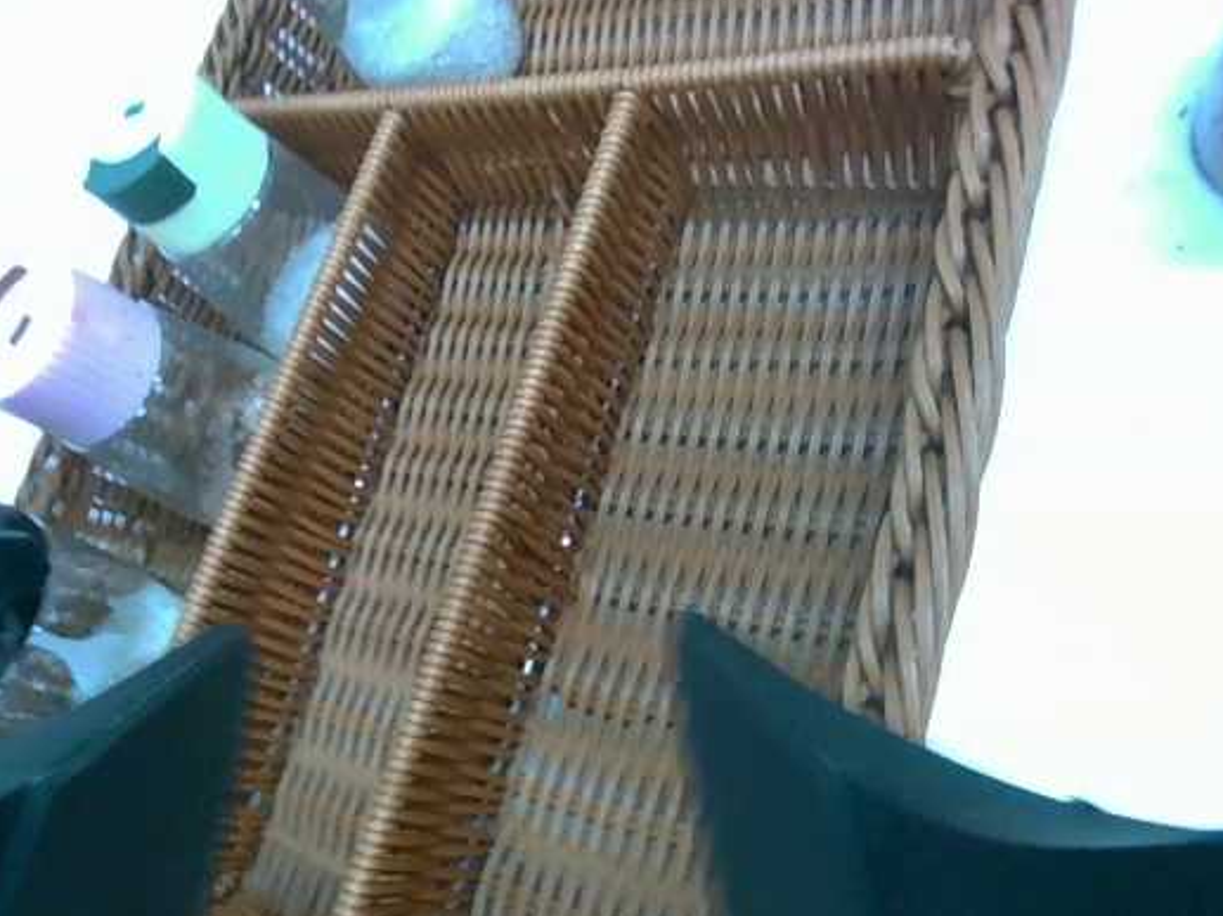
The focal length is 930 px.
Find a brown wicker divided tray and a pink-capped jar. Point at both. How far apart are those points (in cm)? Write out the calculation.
Brown wicker divided tray: pixel (646, 351), depth ~ 28.1 cm
Pink-capped jar: pixel (152, 394), depth ~ 27.0 cm
Gap across the image ~ 14.6 cm
Depth gap = 28.1 - 27.0 = 1.1 cm
Straight-line distance = sqrt(gap across the image**2 + depth gap**2) = sqrt(14.6**2 + 1.1**2) = 14.6 cm
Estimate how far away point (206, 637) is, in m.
0.13
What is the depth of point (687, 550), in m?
0.26
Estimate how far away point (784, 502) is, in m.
0.25
